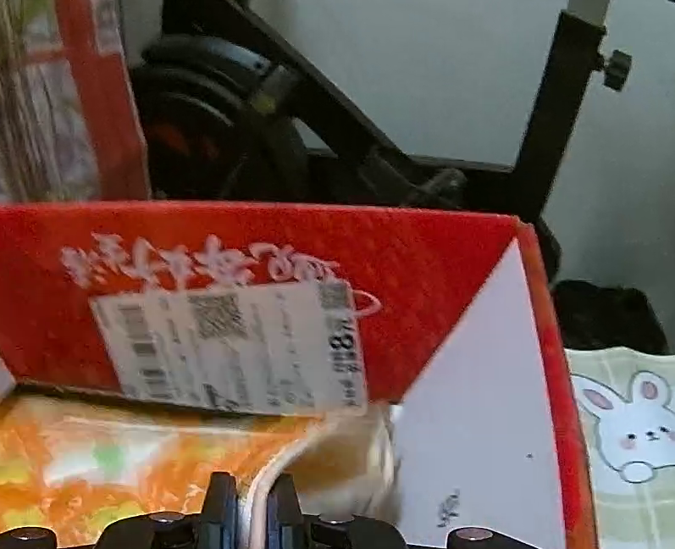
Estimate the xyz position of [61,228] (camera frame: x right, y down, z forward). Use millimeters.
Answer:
(-130, -24, 280)

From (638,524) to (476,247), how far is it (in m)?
0.158

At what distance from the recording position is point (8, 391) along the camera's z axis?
1.084ft

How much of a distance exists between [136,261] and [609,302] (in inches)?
41.15

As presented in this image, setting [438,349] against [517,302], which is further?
[438,349]

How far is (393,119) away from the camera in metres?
1.169

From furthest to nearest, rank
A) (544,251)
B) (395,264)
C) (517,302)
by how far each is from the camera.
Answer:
(544,251), (395,264), (517,302)

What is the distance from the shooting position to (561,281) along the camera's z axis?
46.29 inches

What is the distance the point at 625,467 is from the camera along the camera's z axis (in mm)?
299

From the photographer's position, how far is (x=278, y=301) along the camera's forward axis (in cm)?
28.2

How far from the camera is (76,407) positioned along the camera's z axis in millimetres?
330

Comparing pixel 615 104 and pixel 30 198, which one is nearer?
pixel 30 198

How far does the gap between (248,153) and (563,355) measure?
852 mm

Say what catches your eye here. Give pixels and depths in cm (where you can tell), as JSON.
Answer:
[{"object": "orange floral oven mitt", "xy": [78, 477]}, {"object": "open red cardboard box", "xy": [247, 257], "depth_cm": 27.4}]

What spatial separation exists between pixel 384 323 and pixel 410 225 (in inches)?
1.88

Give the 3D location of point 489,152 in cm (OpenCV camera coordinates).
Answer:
(28.2, -22.6, 113.0)

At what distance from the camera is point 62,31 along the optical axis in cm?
75.7

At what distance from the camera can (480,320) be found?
0.251m
